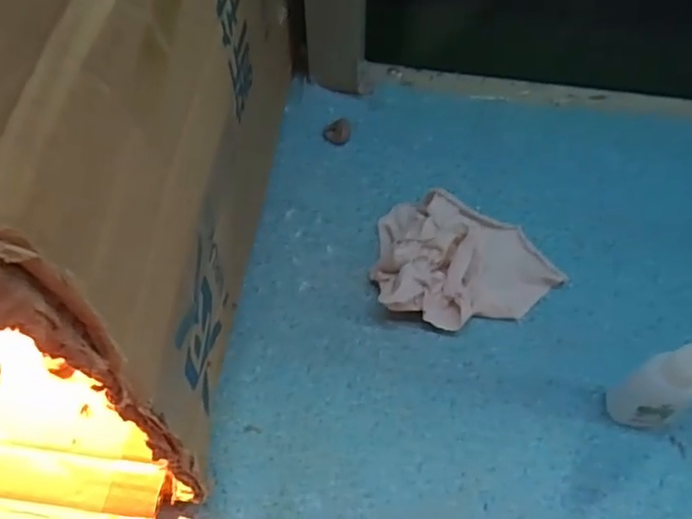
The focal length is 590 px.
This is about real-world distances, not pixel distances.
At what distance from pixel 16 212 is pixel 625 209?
0.38 meters

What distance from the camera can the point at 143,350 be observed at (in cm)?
18.3

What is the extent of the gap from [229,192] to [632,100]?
32.5 cm

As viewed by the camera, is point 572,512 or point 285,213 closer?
point 572,512

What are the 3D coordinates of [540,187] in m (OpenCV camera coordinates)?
(0.131, -0.049, 0.406)

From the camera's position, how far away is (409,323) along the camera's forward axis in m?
0.35

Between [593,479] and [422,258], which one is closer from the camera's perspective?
[593,479]

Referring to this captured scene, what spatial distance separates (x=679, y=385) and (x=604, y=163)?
18.6 centimetres

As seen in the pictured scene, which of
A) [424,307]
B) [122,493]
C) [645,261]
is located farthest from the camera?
[645,261]

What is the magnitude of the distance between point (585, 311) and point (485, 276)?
61mm

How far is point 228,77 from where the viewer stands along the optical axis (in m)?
0.27

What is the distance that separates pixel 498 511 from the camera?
293 mm

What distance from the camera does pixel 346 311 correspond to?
35.4 cm

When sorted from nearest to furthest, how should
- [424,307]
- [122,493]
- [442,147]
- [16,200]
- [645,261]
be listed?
[16,200] < [122,493] < [424,307] < [645,261] < [442,147]

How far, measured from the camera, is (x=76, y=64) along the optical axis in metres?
0.14

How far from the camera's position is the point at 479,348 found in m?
0.34

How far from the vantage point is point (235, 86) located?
285 mm

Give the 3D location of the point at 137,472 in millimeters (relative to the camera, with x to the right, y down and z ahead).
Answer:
(-104, 106, 291)

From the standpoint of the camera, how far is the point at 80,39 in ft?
0.47

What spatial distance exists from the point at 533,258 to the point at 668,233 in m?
0.09

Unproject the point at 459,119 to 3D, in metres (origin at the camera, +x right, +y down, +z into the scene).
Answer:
(0.083, -0.103, 0.440)

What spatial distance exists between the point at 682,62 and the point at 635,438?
1.771 ft

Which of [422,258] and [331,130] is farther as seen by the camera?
[331,130]
